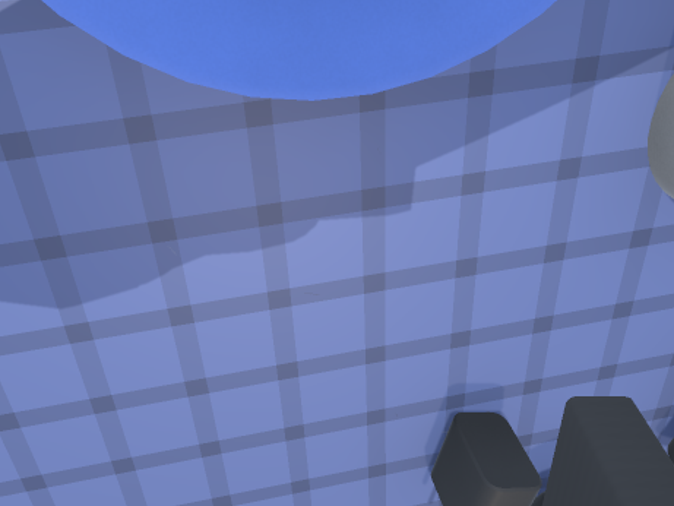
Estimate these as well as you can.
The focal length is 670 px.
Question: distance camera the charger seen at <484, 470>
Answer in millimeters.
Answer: 230

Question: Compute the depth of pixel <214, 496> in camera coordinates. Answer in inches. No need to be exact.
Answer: 10

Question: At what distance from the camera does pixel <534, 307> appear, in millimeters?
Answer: 233

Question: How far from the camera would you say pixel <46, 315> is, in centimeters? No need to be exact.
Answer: 19

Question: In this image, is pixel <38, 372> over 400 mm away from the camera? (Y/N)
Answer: N

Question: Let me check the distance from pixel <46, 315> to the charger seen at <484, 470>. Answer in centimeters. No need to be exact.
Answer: 15

